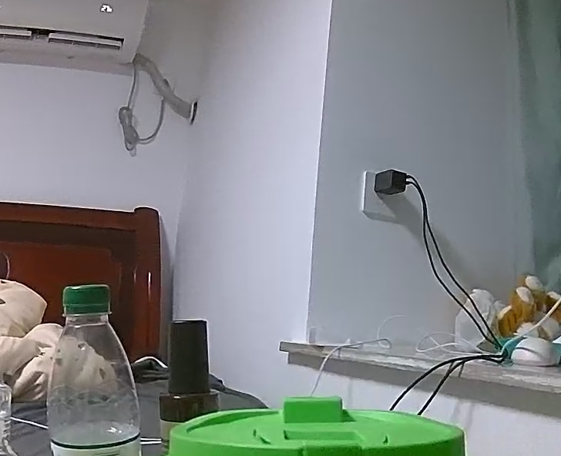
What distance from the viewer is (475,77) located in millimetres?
1373

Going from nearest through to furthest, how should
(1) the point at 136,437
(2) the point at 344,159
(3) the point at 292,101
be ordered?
(1) the point at 136,437 < (2) the point at 344,159 < (3) the point at 292,101

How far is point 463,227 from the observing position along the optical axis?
1.28m

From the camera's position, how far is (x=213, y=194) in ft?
6.07

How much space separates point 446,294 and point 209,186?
3.127 ft

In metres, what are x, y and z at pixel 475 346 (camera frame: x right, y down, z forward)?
(0.384, 0.225, 1.069)

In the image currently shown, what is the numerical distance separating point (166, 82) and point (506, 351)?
1.87m

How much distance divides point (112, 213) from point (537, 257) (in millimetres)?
1456

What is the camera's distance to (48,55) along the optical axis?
2.08 m

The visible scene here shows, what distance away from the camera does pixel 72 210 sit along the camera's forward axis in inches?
78.45

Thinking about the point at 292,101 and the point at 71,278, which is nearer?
the point at 292,101

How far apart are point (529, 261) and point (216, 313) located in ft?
2.92

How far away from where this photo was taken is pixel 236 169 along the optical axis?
167.9 centimetres

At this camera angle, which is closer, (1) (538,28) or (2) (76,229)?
(1) (538,28)

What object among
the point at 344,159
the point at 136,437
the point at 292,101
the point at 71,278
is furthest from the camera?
the point at 71,278

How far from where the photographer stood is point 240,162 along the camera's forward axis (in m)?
1.65

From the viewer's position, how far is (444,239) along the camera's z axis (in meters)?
1.25

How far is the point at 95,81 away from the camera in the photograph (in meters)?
2.17

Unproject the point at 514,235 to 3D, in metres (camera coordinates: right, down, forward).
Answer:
(0.574, 0.001, 1.341)

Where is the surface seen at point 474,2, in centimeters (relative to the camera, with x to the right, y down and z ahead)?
(50.3, -64.0, 142.3)

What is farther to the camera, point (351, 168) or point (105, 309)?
point (351, 168)

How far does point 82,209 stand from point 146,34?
2.608 ft

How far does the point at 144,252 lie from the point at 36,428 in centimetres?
125.4
